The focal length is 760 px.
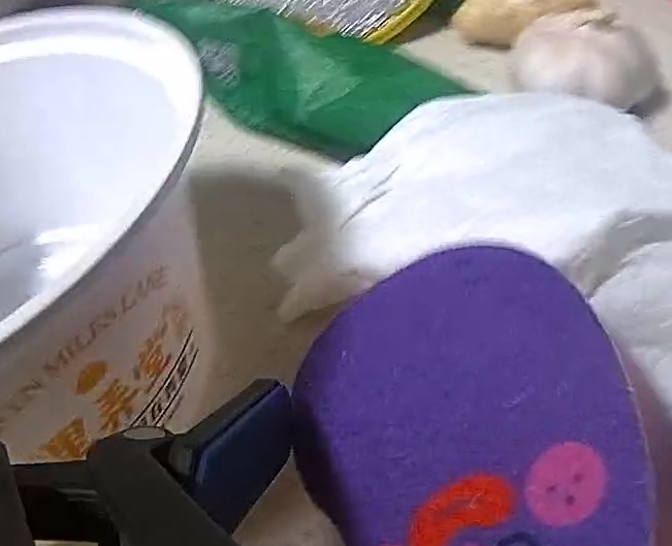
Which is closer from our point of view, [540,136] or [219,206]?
[540,136]

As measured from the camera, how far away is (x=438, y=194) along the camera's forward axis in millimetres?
199

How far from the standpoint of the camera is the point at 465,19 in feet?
0.998

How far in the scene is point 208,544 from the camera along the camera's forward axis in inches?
2.89

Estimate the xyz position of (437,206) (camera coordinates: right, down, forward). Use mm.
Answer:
(26, -17, 197)

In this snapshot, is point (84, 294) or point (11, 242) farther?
point (11, 242)

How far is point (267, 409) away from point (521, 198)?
9.3cm

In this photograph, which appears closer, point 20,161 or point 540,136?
point 540,136

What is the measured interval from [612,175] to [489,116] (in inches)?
1.71

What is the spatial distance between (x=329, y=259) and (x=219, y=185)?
2.94 inches

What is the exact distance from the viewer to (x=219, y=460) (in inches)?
4.27

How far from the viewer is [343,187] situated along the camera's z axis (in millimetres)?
220

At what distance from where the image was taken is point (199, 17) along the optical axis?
292mm

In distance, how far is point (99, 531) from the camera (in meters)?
0.088

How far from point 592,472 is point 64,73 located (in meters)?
0.177

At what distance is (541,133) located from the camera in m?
0.196

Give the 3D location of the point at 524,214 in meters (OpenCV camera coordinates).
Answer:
(0.046, -0.014, 0.184)

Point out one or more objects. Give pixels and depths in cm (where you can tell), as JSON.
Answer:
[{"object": "purple sponge", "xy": [478, 422]}, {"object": "crumpled white paper towel", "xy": [611, 216], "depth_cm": 17.4}]
